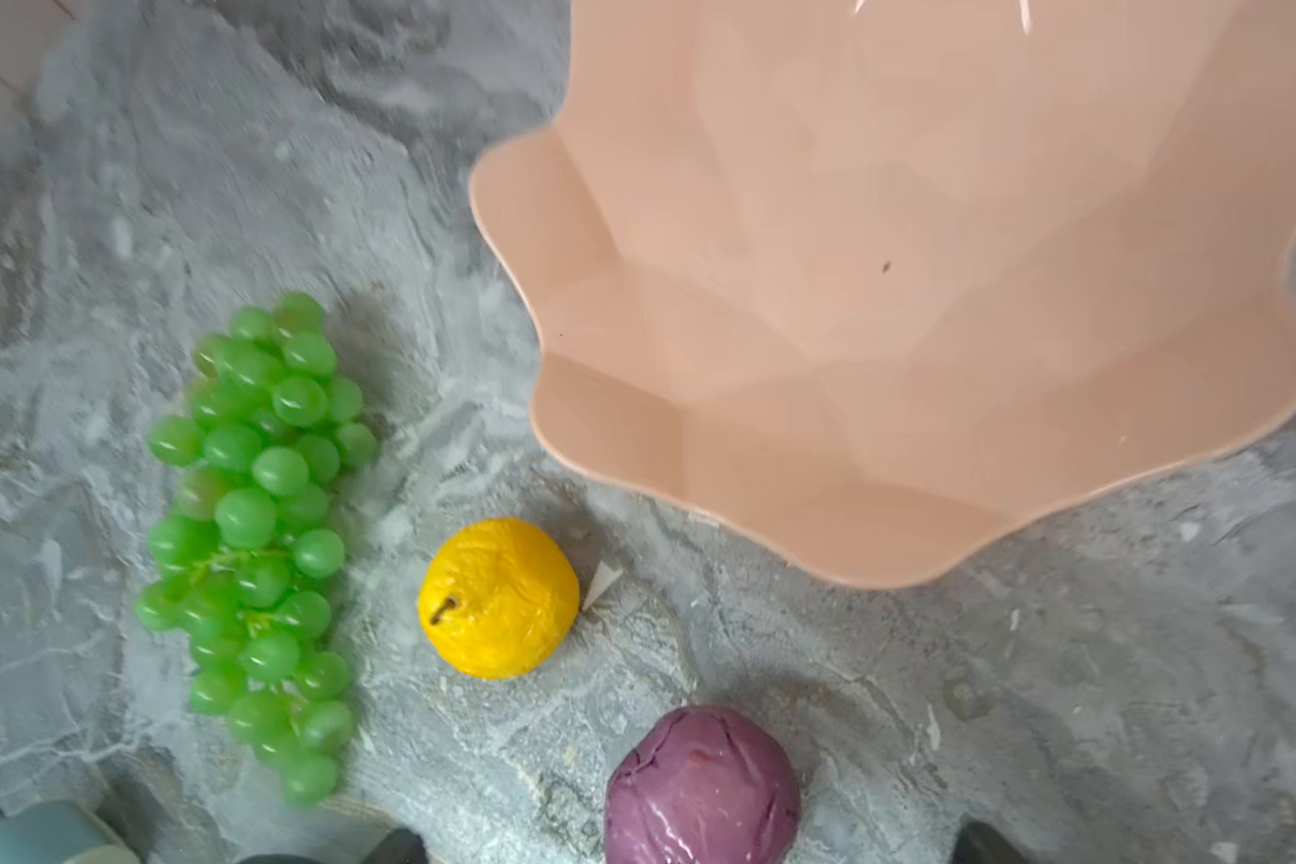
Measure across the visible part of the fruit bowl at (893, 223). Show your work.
Actual size ≈ 22.2 cm
Edge pixels: (508, 270), (1288, 270)
Size in pixels = 1288 - 508 = 780 px
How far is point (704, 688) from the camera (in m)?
0.22
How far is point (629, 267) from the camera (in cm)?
23.8
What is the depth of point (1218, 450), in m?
0.14
